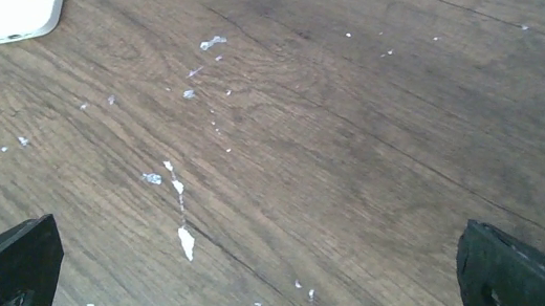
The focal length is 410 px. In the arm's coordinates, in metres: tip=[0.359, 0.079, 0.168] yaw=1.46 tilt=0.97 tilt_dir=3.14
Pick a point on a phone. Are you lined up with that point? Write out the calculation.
Phone: pixel (23, 5)
Where the gripper would land if lowered vertically: (309, 298)
Gap right in the image ~ -0.247 m
Gap up in the image ~ 0.240 m
Image right, in the arm's axes = (cos(yaw), sin(yaw)) = (cos(1.46), sin(1.46)) = (0.111, 0.994)
Image up, in the arm's axes = (-sin(yaw), cos(yaw)) = (-0.994, 0.111)
Move = gap right * image right + gap up * image up = -0.247 * (0.111, 0.994) + 0.240 * (-0.994, 0.111) = (-0.266, -0.219) m
Goal = tip + move = (0.359, 0.079) + (-0.266, -0.219) = (0.093, -0.140) m
Distance to move = sqrt((-0.266)**2 + (-0.219)**2) = 0.345 m
Lined up (within 0.02 m)? 0.345 >= 0.02, so no
